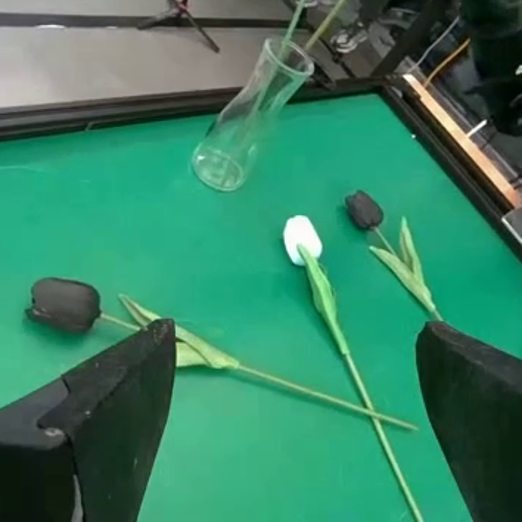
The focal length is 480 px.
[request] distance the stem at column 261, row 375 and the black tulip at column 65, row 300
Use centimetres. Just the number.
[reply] 17
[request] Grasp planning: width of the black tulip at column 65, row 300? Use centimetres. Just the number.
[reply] 5
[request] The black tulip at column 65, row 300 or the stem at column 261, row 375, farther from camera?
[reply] stem
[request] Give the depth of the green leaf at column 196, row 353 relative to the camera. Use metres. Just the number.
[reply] 0.36
